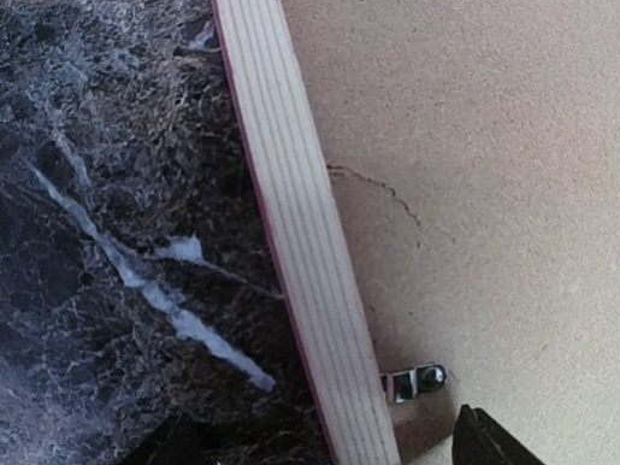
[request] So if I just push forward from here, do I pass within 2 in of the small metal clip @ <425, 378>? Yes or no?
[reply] Yes.
